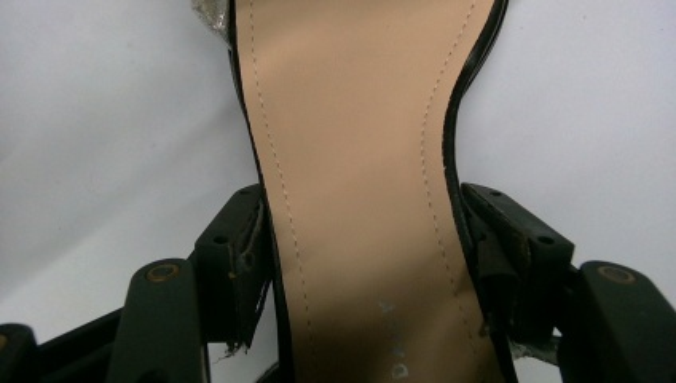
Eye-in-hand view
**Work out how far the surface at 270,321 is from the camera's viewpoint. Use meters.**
I'd say 0.108 meters.

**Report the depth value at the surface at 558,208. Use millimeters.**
The surface at 558,208 sits about 116 millimeters away.

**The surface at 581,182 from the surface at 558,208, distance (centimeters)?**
Best guess: 1.1 centimeters.

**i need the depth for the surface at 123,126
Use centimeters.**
The camera is 11.5 centimeters from the surface at 123,126.

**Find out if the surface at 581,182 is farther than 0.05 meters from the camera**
yes

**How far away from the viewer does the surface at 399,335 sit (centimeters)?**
Depth: 7.0 centimeters.

